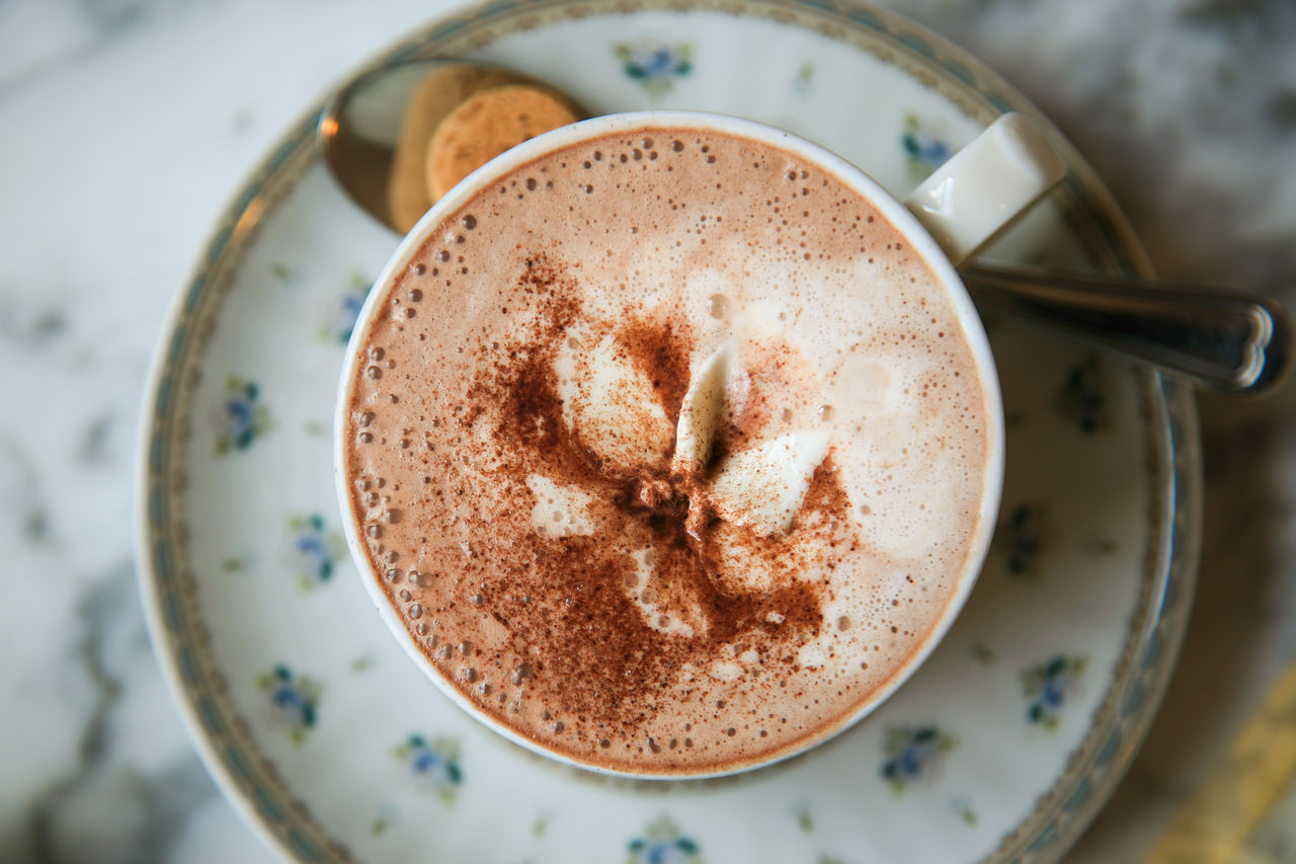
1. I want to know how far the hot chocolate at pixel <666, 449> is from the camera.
166 mm
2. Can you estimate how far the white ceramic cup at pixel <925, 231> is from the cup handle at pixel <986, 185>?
10 mm
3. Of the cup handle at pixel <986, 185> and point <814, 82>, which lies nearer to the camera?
The cup handle at pixel <986, 185>
